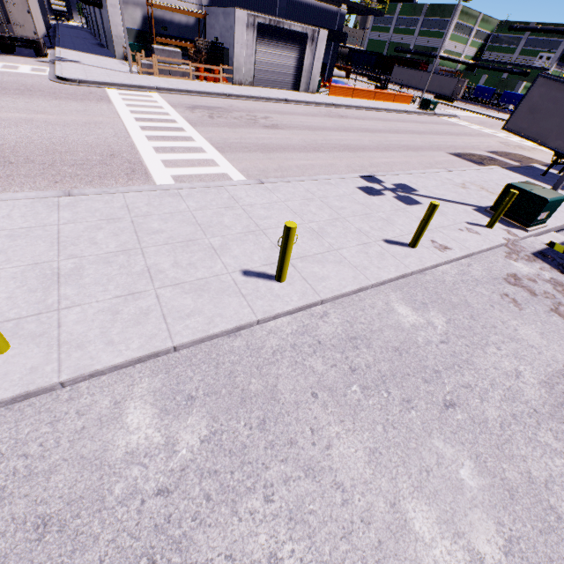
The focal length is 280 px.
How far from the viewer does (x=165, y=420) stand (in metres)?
3.31

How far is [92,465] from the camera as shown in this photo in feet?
9.45

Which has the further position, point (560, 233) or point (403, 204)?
point (560, 233)

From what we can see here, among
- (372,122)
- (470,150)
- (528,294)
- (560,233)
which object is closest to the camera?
(528,294)

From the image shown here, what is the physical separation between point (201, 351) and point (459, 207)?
10062mm

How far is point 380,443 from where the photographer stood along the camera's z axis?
3.49m

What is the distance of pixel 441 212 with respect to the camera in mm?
9234

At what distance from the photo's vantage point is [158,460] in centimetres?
300

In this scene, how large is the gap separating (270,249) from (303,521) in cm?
452

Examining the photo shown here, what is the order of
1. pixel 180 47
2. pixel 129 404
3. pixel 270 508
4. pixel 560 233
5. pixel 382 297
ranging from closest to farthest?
pixel 270 508, pixel 129 404, pixel 382 297, pixel 560 233, pixel 180 47

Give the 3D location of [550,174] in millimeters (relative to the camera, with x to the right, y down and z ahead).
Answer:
(15537, -6200, 16328)

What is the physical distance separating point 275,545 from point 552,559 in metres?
2.85

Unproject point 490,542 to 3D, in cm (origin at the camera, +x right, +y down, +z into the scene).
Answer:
(215, 268, 290)

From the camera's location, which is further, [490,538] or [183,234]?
[183,234]

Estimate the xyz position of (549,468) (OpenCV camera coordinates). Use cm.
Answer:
(339, 236, 357)

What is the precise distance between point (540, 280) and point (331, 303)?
19.5ft

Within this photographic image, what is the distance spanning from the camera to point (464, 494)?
3.20 meters

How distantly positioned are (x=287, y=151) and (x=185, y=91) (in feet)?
39.0

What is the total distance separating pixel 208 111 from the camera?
16.5m

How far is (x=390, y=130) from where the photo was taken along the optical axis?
20812 mm

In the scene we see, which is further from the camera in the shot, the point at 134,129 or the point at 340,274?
the point at 134,129

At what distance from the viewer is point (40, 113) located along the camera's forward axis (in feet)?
37.9

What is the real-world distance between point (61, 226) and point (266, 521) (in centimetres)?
616
